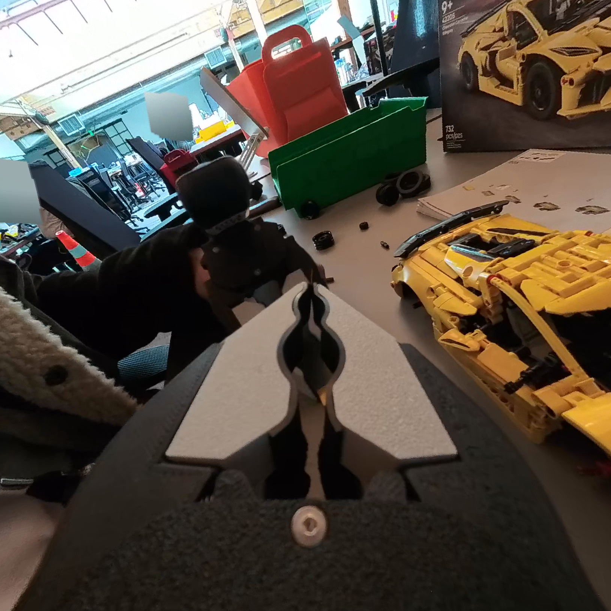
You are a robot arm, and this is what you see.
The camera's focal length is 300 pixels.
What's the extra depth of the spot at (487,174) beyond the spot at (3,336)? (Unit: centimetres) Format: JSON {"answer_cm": 23.2}
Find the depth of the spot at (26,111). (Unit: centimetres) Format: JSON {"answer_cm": 500.1}
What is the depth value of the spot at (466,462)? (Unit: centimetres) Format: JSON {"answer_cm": 6.0}
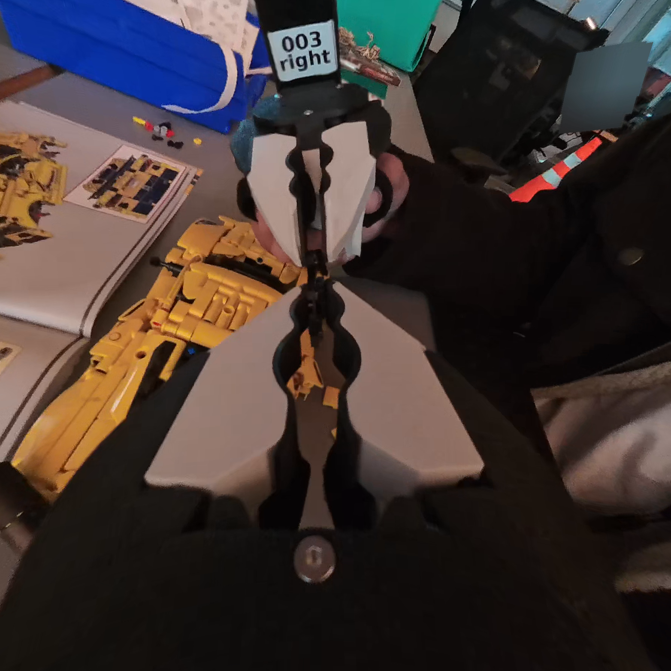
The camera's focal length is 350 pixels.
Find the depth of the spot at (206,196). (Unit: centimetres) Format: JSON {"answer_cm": 36.7}
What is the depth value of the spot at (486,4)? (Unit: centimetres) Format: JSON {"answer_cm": 106.9}
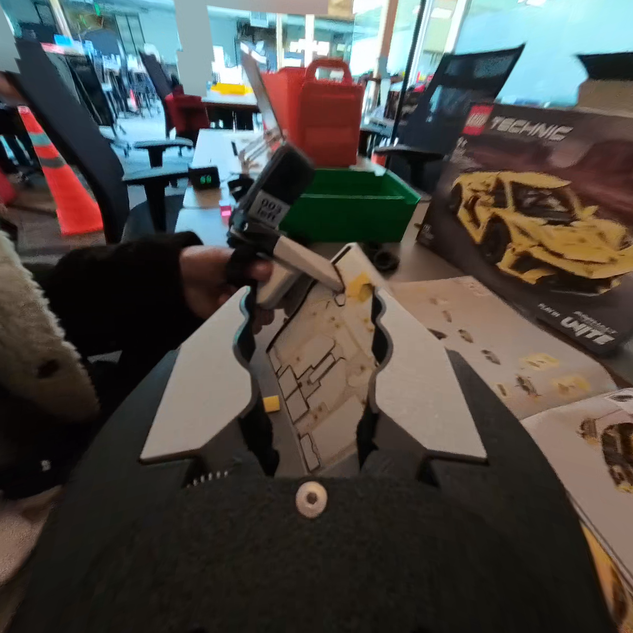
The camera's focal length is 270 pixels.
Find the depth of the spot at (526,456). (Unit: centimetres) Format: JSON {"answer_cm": 6.0}
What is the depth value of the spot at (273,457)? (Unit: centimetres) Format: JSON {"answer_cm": 24.9}
